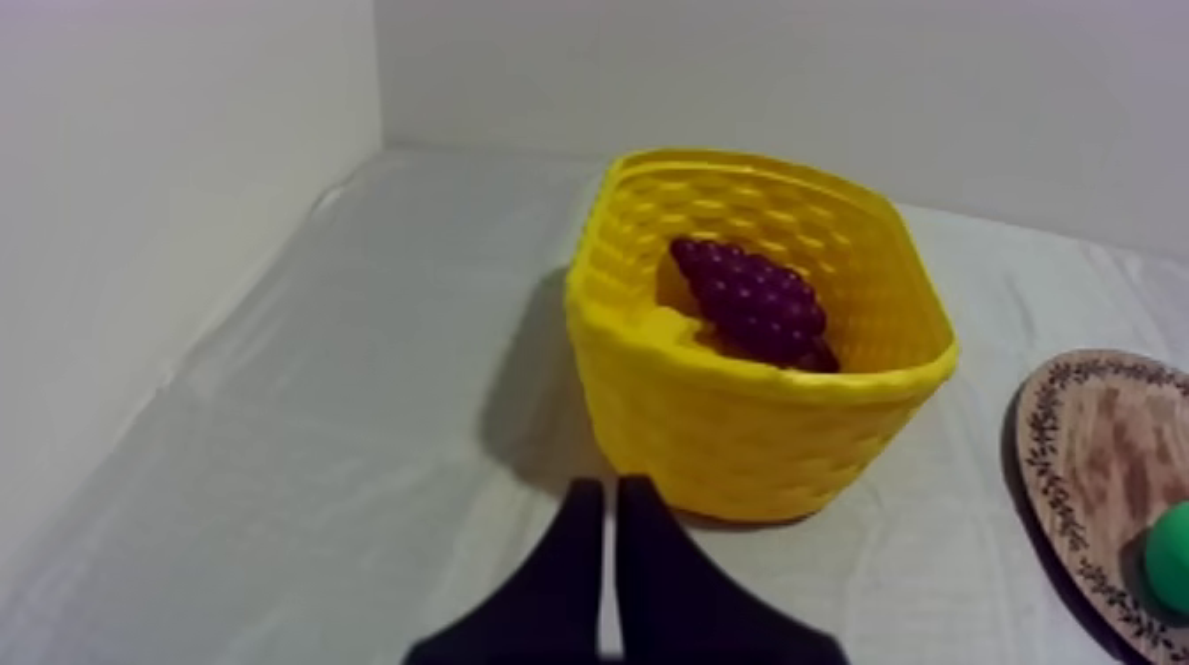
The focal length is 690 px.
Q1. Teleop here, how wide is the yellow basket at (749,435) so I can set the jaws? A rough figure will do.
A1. The real-world width of the yellow basket at (749,435) is close to 7 in.

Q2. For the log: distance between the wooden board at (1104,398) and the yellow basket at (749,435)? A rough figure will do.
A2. The segment joining the wooden board at (1104,398) and the yellow basket at (749,435) has a length of 13 in.

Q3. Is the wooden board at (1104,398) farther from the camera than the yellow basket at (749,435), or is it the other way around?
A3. Ranking the wooden board at (1104,398) and the yellow basket at (749,435) by depth, the farther comes out as the wooden board.

